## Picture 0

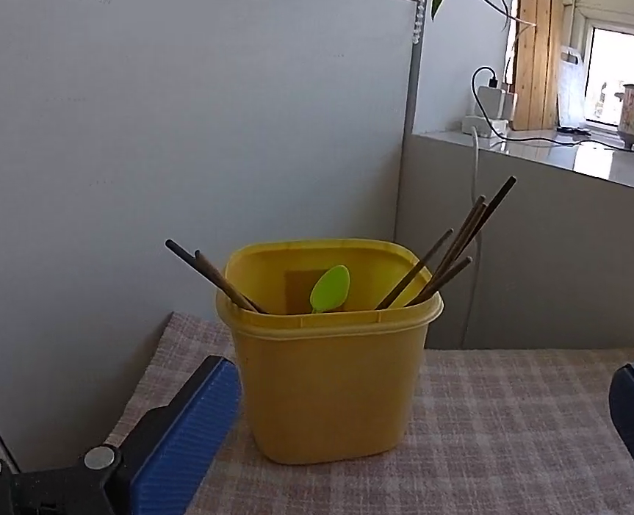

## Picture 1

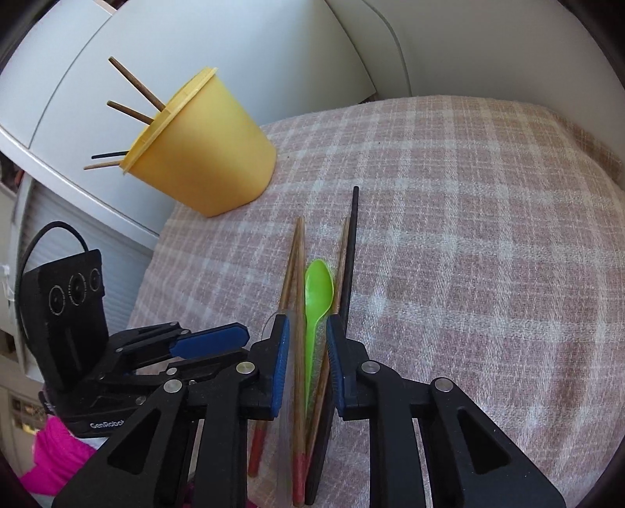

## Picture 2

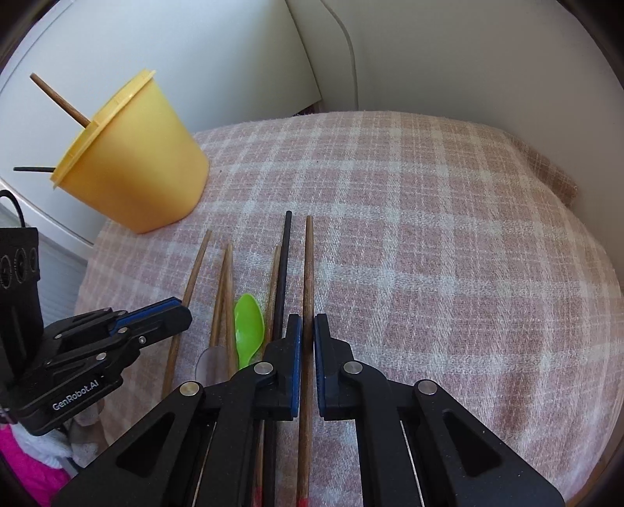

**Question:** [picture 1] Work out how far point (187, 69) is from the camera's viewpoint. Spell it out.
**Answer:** Two hundred eighty-four millimetres.

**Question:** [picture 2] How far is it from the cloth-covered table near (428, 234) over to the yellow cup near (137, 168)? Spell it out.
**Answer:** Two hundred twenty-nine millimetres.

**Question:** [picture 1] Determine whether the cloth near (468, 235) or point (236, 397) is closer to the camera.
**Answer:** Point (236, 397).

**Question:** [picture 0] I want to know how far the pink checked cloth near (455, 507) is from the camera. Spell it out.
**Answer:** Two hundred seventy-five millimetres.

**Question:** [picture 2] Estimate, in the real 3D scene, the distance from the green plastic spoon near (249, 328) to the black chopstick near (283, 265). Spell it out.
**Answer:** Forty-nine millimetres.

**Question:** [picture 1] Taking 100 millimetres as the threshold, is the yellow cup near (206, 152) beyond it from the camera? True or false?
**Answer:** True.

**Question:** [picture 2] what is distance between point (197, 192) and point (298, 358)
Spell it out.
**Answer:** Two hundred two millimetres.

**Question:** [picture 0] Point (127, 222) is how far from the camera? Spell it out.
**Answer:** Four hundred two millimetres.

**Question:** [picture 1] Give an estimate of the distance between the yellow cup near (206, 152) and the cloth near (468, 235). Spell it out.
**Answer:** Two hundred twenty millimetres.

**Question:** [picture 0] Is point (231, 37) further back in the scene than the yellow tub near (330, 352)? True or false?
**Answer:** True.

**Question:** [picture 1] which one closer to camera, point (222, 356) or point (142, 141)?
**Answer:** Point (222, 356).

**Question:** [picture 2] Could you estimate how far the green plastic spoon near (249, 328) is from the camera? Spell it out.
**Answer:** One hundred forty-seven millimetres.

